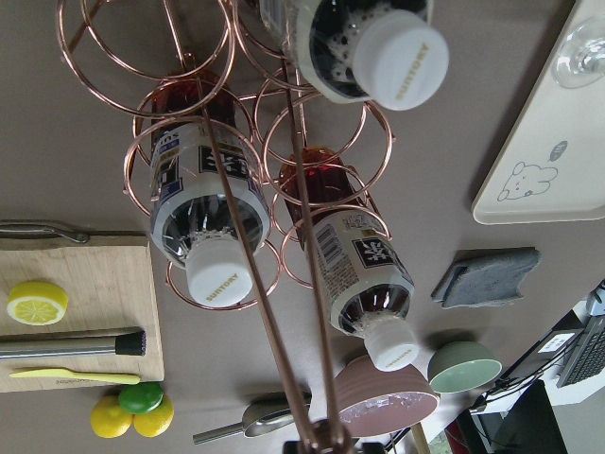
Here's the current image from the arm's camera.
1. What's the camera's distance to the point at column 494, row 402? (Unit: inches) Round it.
53 in.
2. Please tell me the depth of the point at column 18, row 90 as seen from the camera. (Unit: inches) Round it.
14 in.
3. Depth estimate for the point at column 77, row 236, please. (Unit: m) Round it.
0.46 m.
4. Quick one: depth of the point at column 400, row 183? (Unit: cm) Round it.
49 cm.
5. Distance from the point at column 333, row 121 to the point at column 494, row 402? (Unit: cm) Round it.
125 cm.
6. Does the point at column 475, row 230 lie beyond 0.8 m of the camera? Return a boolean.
False
